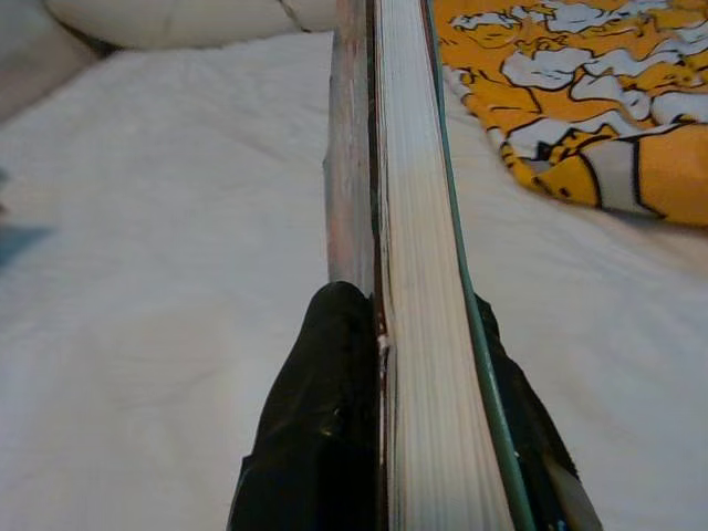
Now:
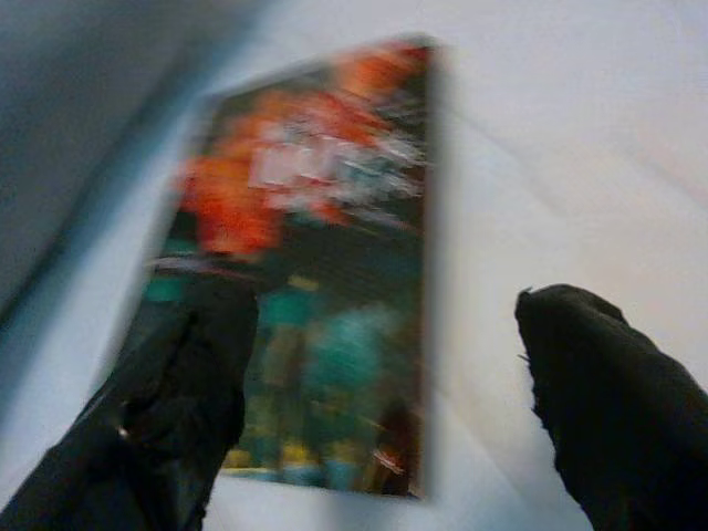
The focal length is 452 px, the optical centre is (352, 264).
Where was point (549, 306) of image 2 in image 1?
on the gripper
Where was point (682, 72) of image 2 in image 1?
[222, 353]
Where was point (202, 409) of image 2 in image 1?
on the gripper
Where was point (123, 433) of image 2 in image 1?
on the gripper
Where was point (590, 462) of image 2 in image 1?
on the gripper
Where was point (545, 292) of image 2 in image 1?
on the gripper
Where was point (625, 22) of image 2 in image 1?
[215, 310]
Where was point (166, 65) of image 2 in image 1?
out of view
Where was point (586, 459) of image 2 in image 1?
on the gripper
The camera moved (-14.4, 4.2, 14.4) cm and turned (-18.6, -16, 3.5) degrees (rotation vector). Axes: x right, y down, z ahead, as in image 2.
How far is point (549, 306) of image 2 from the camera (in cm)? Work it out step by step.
Match in image 1: it moves with the camera, so can't triangulate
Depth by eye ~ 9.2 cm
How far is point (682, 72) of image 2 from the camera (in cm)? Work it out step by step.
Match in image 1: (222, 353)
Lens distortion: small
With the camera's turn undone = (222, 353) rotated by (18.6, 16, -3.5) degrees = (354, 207)
Shift in x = 354 - 682 = -328 px
Pixels from centre = 354 - 352 = 2 px
Depth = (focal length * move right - pixels from centre * move ahead) / shift = (452 * (-14.4) - 2 * 14.4) / (-328) = (-6508.8 - 28.8) / (-328) = -6537.6 / (-328) = 19.9 cm
